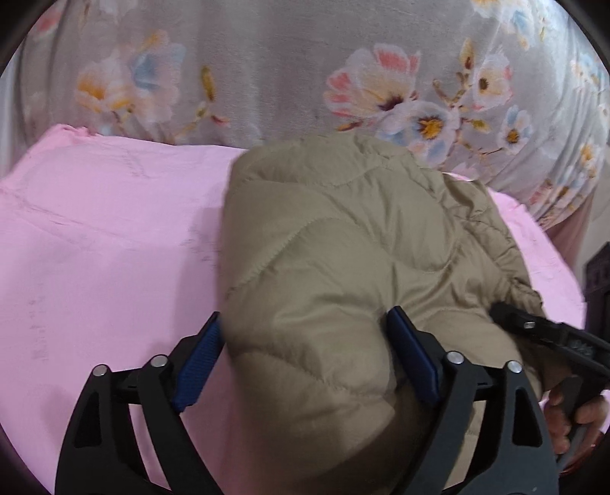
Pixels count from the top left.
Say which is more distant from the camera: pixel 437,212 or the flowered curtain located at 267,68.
flowered curtain located at 267,68
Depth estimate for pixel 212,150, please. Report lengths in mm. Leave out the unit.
382
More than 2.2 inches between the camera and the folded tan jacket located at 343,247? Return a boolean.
True
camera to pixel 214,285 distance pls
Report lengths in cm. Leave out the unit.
20.3
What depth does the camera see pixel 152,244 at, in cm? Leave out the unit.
21.2
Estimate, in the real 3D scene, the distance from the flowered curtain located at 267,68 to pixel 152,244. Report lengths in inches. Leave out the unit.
12.9
